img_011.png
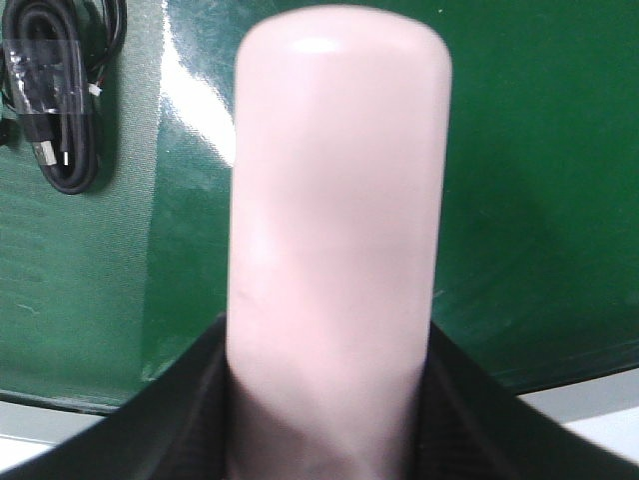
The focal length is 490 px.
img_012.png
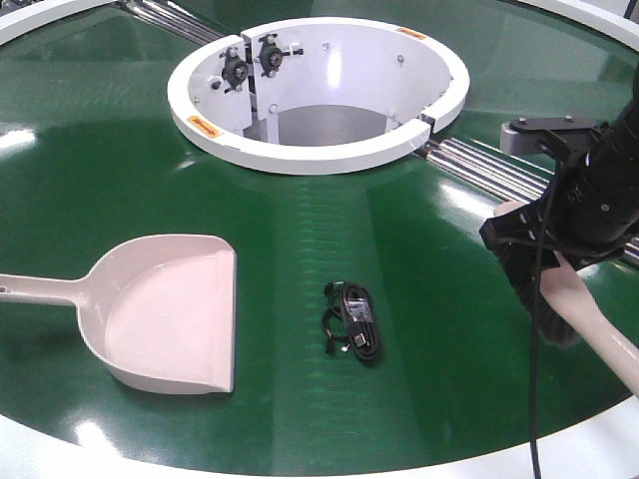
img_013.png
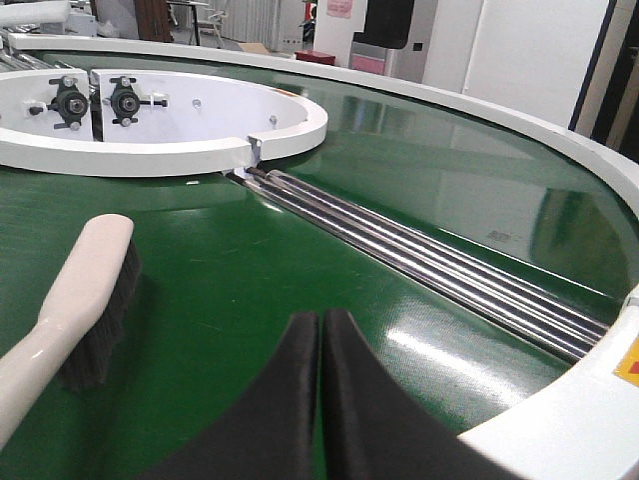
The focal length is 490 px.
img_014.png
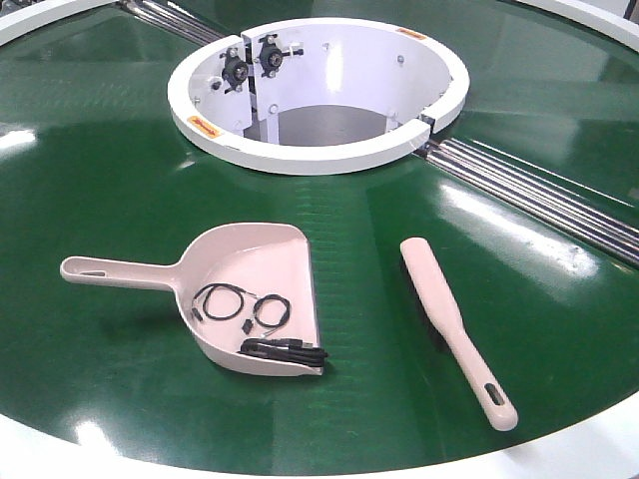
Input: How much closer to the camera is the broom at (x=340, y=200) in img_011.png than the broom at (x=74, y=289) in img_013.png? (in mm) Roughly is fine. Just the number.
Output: 227
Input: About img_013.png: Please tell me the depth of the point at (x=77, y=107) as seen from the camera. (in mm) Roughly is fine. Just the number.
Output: 995
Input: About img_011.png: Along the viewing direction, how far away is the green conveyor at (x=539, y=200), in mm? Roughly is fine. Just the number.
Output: 268
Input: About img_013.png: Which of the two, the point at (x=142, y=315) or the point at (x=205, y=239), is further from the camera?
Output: point at (x=205, y=239)
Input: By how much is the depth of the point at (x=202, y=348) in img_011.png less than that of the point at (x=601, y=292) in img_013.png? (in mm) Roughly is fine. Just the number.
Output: 406
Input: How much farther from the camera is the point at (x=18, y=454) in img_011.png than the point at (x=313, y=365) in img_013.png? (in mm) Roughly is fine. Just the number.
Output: 167
